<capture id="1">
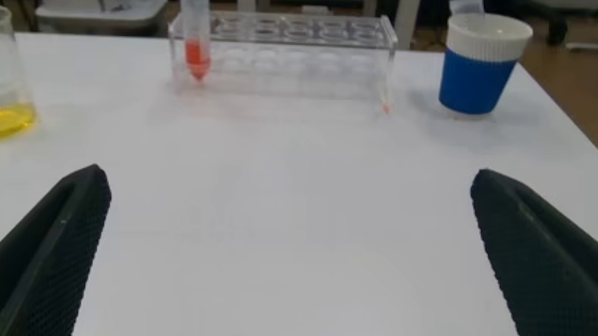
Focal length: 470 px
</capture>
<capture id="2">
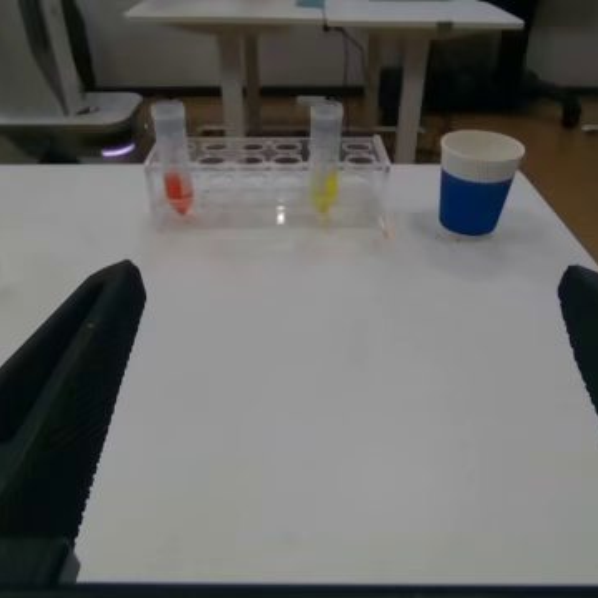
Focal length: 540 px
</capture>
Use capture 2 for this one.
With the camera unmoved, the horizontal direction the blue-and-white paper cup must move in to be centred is left.
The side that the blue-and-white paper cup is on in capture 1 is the right.
